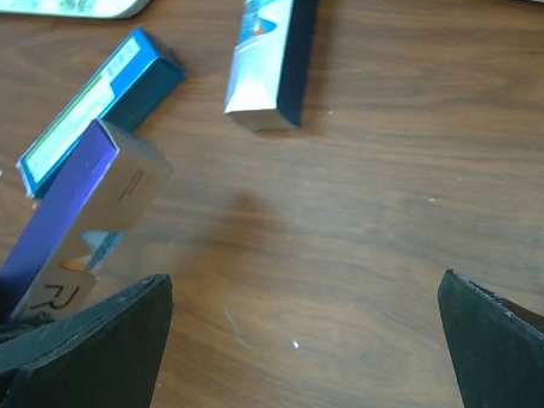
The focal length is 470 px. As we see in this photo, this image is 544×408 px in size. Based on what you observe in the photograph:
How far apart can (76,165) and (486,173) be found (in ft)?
0.857

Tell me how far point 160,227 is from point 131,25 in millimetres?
230

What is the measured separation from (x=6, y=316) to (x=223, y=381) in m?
0.157

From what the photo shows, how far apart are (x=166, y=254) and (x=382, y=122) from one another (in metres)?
0.214

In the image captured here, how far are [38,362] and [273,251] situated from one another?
28.1 centimetres

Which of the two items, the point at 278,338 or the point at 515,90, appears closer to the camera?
the point at 515,90

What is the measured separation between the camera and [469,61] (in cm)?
31.2

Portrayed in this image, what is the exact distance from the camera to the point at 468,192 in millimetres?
293

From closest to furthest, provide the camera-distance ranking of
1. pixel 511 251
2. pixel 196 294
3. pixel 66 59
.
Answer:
pixel 511 251 < pixel 196 294 < pixel 66 59

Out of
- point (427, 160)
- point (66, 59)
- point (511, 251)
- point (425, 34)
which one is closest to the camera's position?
point (511, 251)

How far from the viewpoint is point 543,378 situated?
0.078m

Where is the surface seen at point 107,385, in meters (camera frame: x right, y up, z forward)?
(-0.036, -0.040, 0.105)

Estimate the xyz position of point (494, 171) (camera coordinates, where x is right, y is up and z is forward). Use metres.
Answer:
(0.141, 0.021, 0.288)

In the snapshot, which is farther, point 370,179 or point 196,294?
point 196,294

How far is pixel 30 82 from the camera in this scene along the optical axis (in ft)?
1.930

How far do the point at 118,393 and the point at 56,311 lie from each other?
0.265 meters

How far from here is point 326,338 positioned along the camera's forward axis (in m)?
0.321

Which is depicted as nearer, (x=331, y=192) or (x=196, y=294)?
(x=331, y=192)

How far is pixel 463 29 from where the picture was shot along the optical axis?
1.050 feet

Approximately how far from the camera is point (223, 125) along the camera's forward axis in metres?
0.414

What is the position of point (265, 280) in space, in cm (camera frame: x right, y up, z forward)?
(-0.5, -5.9, 35.7)

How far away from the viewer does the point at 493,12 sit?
31.1 centimetres

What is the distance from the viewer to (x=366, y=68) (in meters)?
0.353
